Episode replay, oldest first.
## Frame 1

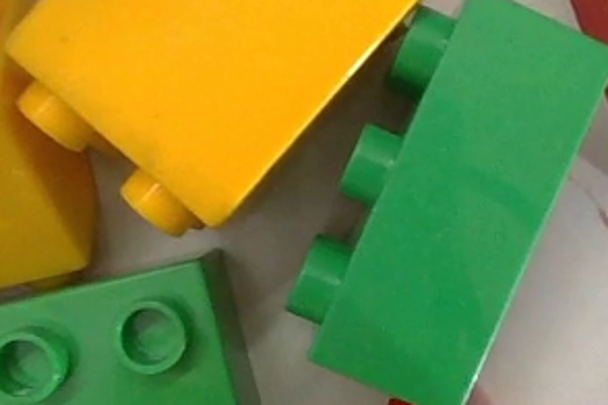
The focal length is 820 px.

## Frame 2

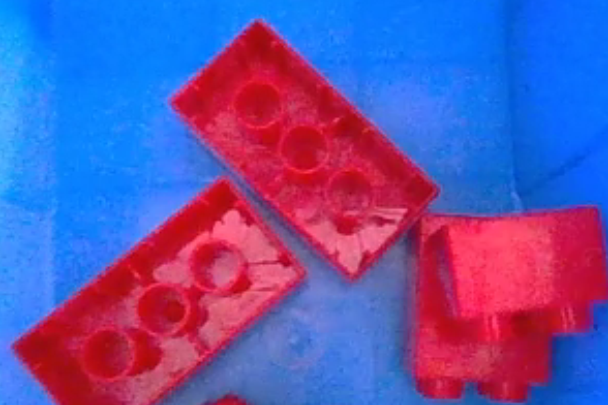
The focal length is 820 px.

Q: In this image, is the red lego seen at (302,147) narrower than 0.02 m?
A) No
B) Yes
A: A
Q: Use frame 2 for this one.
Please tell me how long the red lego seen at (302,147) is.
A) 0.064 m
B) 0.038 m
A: A
